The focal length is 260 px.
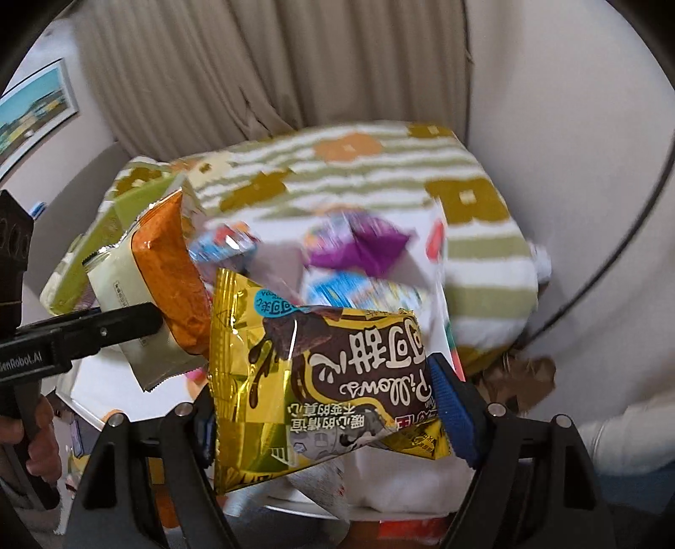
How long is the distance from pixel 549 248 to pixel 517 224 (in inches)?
7.54

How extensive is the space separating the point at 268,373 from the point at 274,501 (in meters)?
0.176

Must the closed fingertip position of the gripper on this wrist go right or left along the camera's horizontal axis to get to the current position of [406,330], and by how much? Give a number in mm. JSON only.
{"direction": "right", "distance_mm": 26}

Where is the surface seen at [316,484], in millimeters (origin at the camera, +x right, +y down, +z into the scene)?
(-13, 124, 129)

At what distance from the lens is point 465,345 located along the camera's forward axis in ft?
1.452

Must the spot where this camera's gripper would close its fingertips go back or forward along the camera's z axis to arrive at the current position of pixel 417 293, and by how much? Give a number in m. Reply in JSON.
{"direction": "forward", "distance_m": 0.064}

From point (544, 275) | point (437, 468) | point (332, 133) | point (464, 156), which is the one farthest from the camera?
point (332, 133)

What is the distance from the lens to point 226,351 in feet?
0.252

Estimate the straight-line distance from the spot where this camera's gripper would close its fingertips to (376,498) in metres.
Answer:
0.132

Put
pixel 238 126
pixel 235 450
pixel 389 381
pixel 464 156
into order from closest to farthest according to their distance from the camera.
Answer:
pixel 235 450
pixel 389 381
pixel 464 156
pixel 238 126

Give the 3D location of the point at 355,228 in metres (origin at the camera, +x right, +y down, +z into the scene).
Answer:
(0.016, -0.056, 0.235)

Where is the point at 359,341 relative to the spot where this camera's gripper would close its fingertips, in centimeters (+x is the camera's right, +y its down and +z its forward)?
(0.6, -1.9, -4.3)

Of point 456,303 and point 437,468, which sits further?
point 456,303

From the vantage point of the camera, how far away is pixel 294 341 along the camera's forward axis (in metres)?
0.078

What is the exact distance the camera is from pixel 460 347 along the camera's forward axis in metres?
0.444

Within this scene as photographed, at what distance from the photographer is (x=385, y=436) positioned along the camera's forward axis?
0.080 meters

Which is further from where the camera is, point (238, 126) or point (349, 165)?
point (238, 126)

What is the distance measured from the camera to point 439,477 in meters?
0.148

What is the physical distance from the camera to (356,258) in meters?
0.233

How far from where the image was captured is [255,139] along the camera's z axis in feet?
3.565

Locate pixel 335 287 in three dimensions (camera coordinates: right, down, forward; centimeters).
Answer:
(-0.2, -0.1, 21.0)

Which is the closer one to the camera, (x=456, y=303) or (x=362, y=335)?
(x=362, y=335)

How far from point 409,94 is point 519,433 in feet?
4.375

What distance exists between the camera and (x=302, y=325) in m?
0.082

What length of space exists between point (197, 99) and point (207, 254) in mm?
1325

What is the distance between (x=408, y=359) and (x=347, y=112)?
1.259 metres

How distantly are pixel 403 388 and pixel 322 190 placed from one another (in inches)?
27.02
